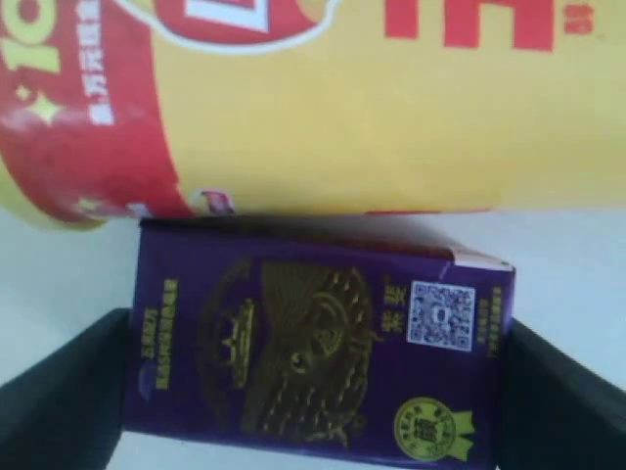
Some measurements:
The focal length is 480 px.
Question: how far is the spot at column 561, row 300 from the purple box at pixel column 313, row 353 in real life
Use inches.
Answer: About 3.1 inches

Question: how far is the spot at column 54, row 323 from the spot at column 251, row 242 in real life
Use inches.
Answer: About 3.1 inches

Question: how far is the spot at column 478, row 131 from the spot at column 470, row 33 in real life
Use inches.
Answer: About 0.6 inches

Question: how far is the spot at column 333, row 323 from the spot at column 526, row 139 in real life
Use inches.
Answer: About 2.2 inches

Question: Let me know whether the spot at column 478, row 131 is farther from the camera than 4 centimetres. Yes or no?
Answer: Yes

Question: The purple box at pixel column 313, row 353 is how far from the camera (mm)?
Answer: About 106 millimetres

